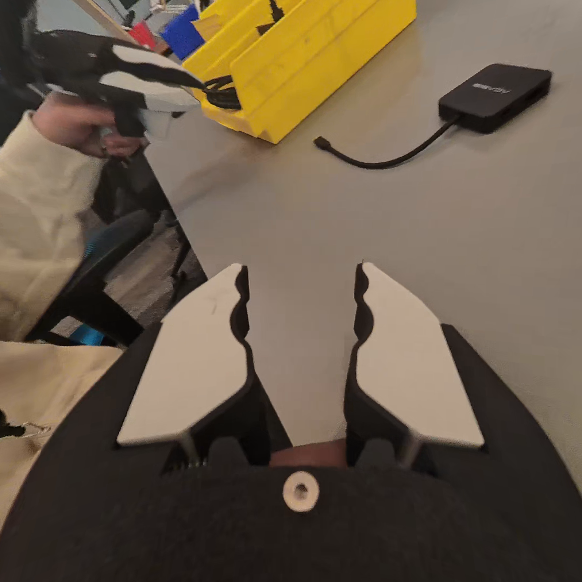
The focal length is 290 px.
For my depth test, please say which of the surface at column 341, row 265 and the surface at column 223, row 211 is the farther object. Reply in plain English.
Probably the surface at column 223, row 211.
Give the depth of the surface at column 444, row 245 relative to the camera. Reply in plain English.
19.4 centimetres, roughly.
What's the camera depth reading for the surface at column 467, row 41? Reply in plain English.
I'd say 30.7 centimetres.
